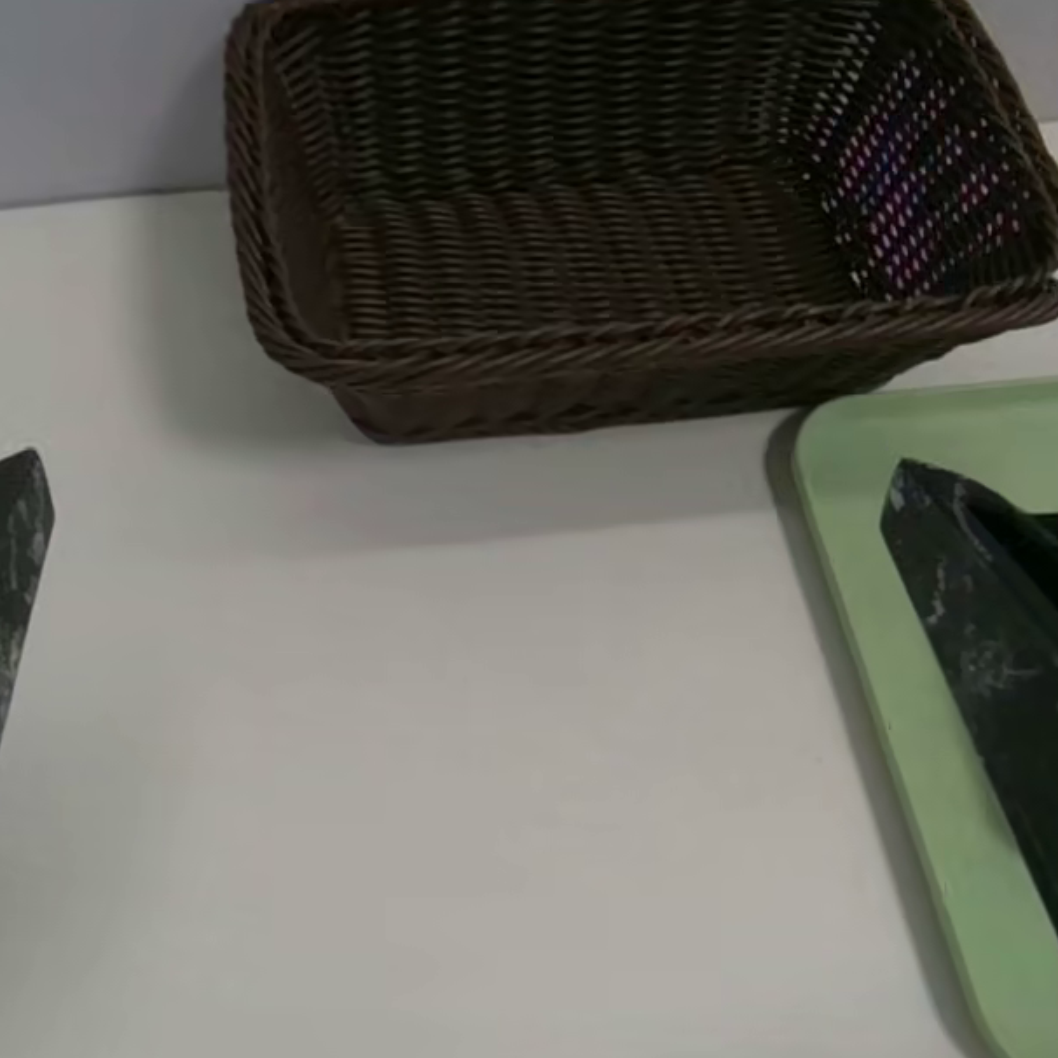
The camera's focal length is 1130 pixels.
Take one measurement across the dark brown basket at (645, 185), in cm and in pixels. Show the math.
Physical size ≈ 30.1 cm
Opposite edges: (234, 219), (1051, 162)
Apparent size = √((1051 - 234)² + (219 - 162)²) = 819 px
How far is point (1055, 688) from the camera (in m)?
0.093
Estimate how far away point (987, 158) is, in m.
0.429
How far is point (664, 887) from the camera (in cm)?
38.0
